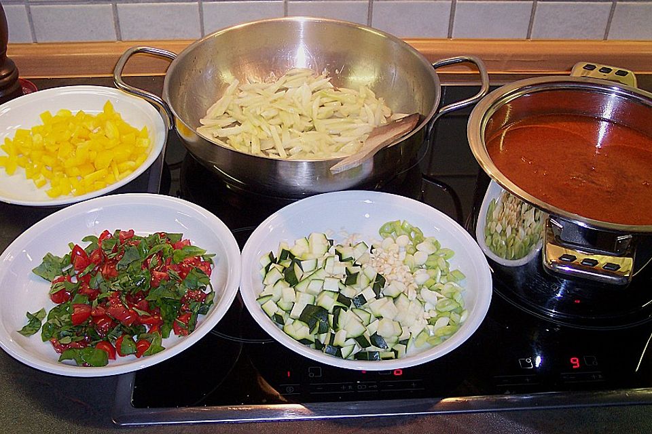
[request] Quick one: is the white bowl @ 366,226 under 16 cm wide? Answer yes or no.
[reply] no
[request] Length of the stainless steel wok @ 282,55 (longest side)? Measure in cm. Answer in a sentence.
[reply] It's about 41.5 cm long.
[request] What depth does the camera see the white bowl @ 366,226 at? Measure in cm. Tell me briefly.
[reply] 96.4 cm.
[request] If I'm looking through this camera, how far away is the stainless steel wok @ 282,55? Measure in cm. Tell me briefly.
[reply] 113.9 cm from the camera.
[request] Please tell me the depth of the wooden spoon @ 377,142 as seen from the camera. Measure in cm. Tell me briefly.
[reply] Close to 98.4 cm.
